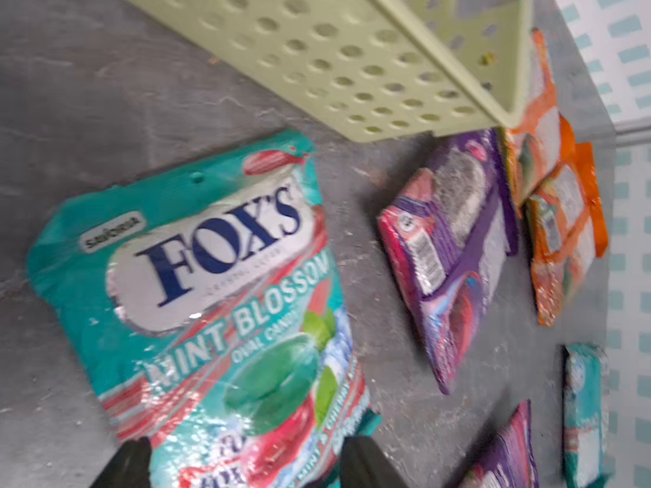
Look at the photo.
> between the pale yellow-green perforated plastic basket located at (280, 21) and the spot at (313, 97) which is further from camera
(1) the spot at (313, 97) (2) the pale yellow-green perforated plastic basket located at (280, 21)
1
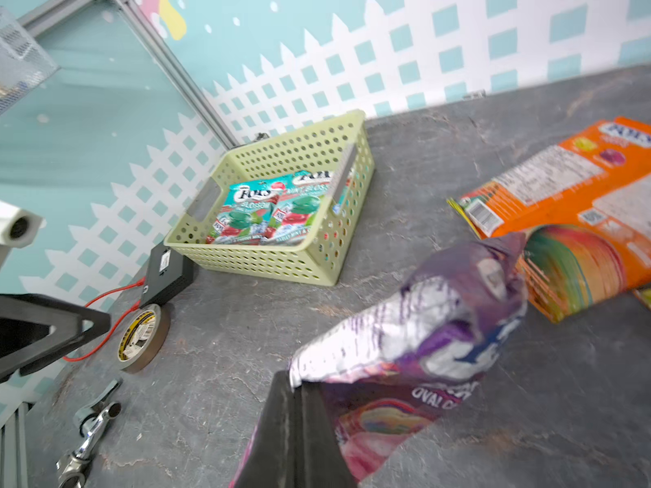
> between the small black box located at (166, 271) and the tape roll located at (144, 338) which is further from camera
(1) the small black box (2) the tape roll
1
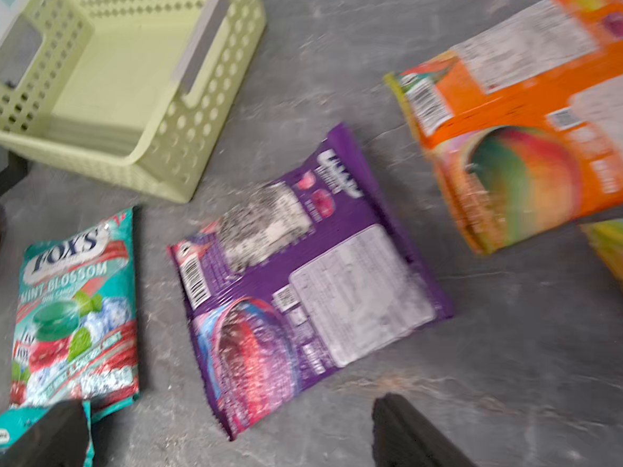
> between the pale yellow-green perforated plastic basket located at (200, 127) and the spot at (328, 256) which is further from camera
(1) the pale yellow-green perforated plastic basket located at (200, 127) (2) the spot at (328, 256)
1
